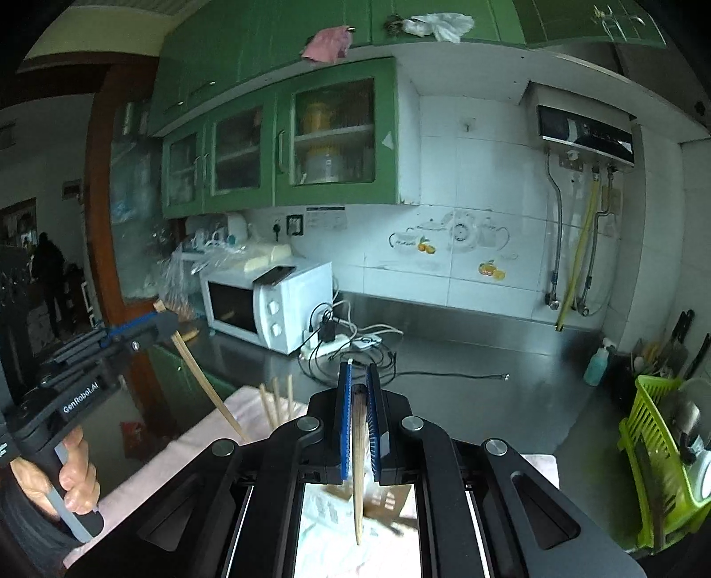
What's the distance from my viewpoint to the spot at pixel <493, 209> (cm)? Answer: 79
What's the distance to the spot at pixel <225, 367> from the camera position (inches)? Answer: 31
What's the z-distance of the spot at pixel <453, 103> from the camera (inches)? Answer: 28
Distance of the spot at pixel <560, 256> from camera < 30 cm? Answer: no
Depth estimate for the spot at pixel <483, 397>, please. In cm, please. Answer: 66
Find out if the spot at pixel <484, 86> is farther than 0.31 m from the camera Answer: yes
